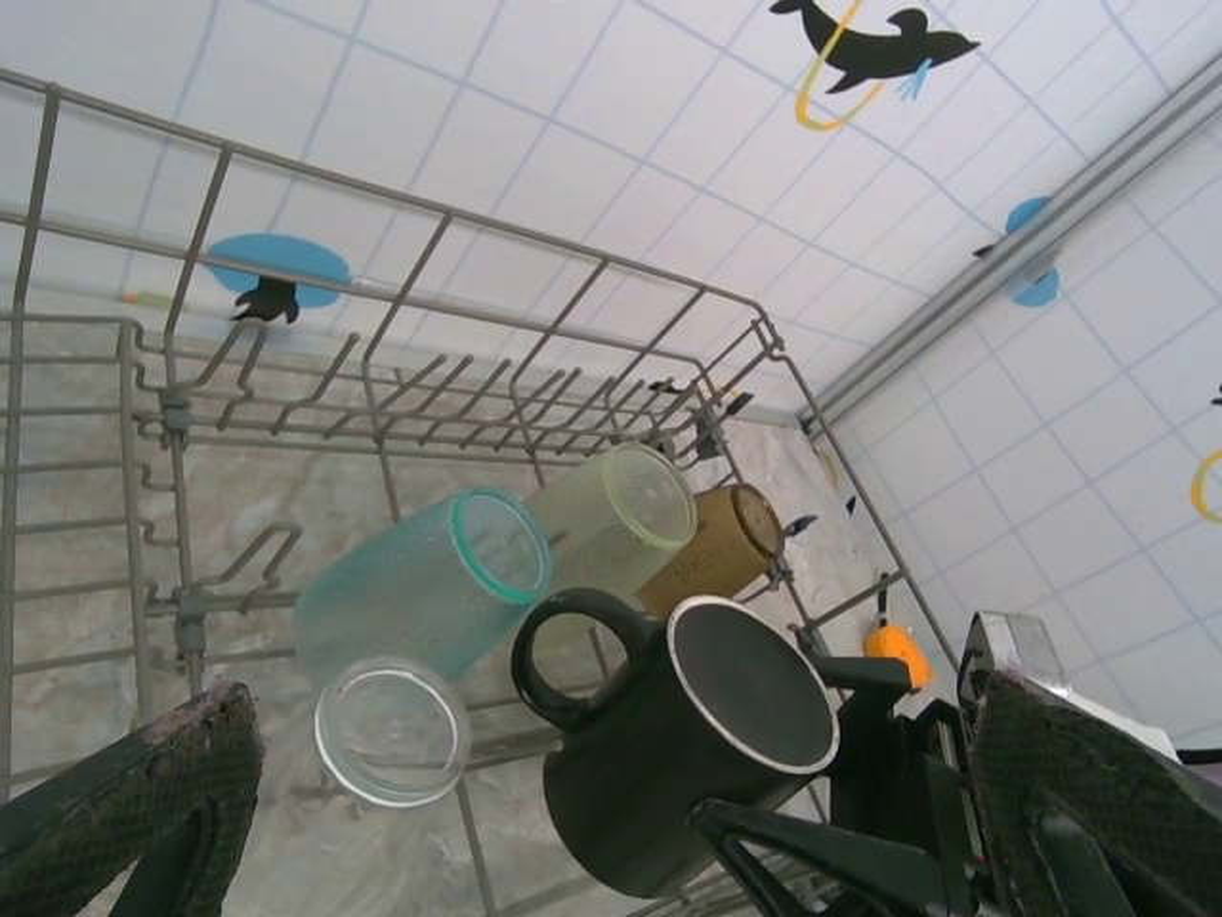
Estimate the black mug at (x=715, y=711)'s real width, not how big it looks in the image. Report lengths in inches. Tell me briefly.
Edge to edge, the black mug at (x=715, y=711) spans 4.5in.
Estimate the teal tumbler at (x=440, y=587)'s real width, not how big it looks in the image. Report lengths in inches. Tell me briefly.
Edge to edge, the teal tumbler at (x=440, y=587) spans 2.7in.
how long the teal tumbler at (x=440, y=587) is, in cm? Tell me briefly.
Lengthwise, the teal tumbler at (x=440, y=587) comes in at around 11.9cm.
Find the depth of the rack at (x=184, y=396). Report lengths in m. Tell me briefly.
Measured from the camera, the rack at (x=184, y=396) is 0.383m away.
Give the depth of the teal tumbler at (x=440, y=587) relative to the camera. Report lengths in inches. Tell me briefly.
In this image, the depth of the teal tumbler at (x=440, y=587) is roughly 11.5in.
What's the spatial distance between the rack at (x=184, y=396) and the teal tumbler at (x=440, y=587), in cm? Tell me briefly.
As the crow flies, the rack at (x=184, y=396) to the teal tumbler at (x=440, y=587) is 19.6cm.
